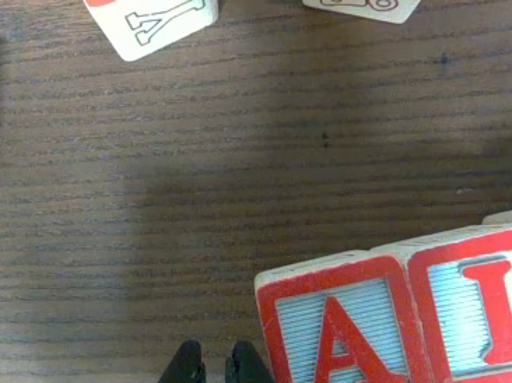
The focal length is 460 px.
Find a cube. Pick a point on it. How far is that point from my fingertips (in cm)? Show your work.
Where the fingertips would meet: at (207, 369), depth ~ 9.5 cm
Cube: at (340, 324), depth ~ 9.0 cm
Forward = object depth - fingertip depth = 9.0 - 9.5 = -0.5 cm
Right of the fingertips ~ 2.6 cm
Down from the fingertips ~ -1.1 cm
Distance = sqrt(forward**2 + right**2 + down**2) = sqrt((-0.5)**2 + 2.6**2 + (-1.1)**2) = 2.9 cm
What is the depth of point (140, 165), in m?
0.126
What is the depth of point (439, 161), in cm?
12.0
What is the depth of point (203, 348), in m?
0.121
